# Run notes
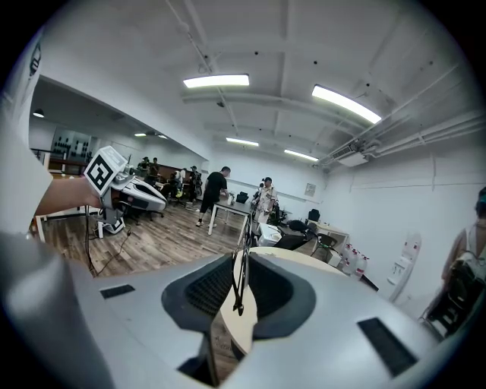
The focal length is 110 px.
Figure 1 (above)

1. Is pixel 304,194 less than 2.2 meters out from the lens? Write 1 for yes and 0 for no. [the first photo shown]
0
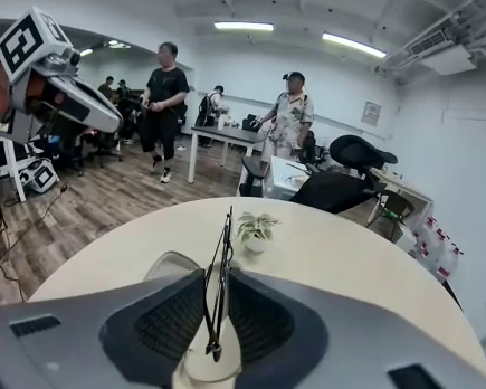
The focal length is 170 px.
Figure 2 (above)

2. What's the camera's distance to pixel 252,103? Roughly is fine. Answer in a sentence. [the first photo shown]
The distance between the camera and pixel 252,103 comes out to 2.3 meters.
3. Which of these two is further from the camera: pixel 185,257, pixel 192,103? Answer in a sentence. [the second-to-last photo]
Looking at pixel 185,257 and pixel 192,103, the one further back is pixel 192,103.
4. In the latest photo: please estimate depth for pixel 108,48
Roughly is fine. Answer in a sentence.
Along the camera's viewing axis, pixel 108,48 is 3.3 meters out.
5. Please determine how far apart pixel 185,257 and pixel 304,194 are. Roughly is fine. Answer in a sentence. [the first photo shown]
distance from pixel 185,257 to pixel 304,194 is roughly 4.9 meters
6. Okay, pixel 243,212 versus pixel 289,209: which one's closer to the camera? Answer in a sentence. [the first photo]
Comparing pixel 243,212 and pixel 289,209, the smaller distance from the camera belongs to pixel 243,212.
